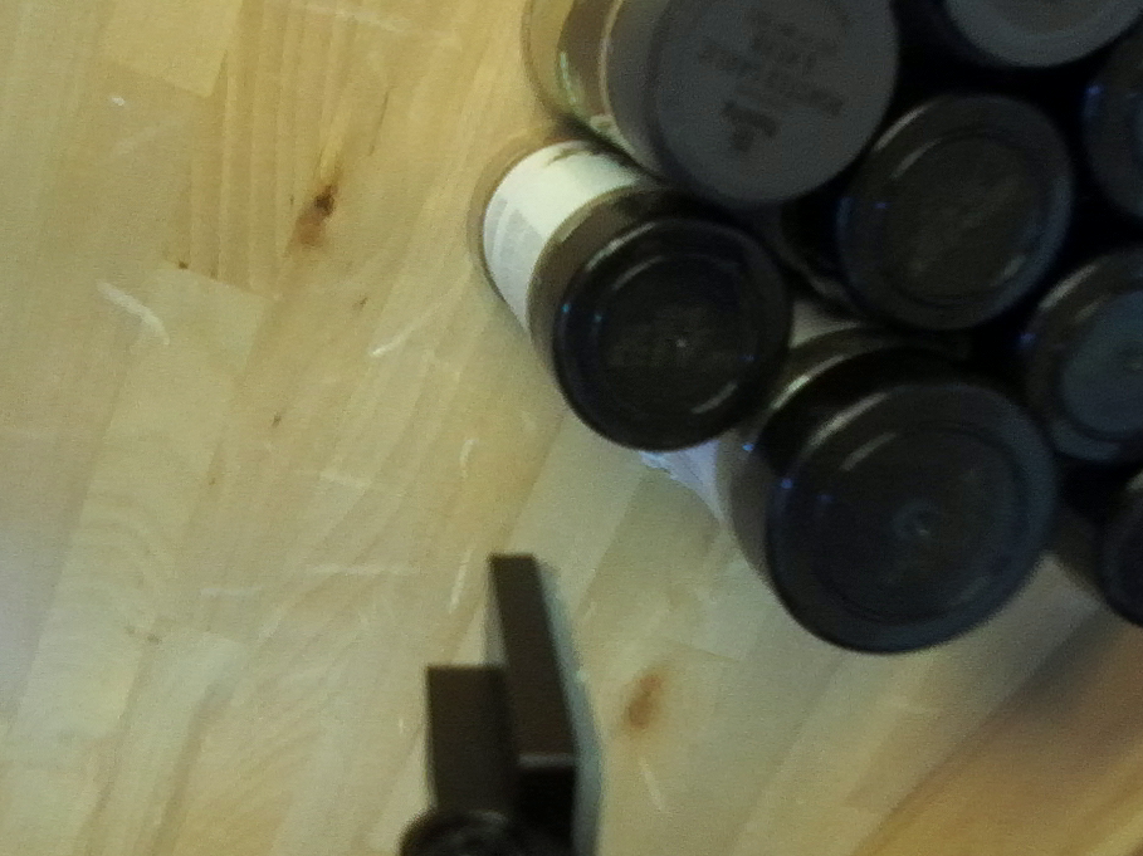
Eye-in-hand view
Could you tell me whether the black-capped jars would fit into a gap 4.1 cm wide?
(A) No
(B) Yes

(A) No

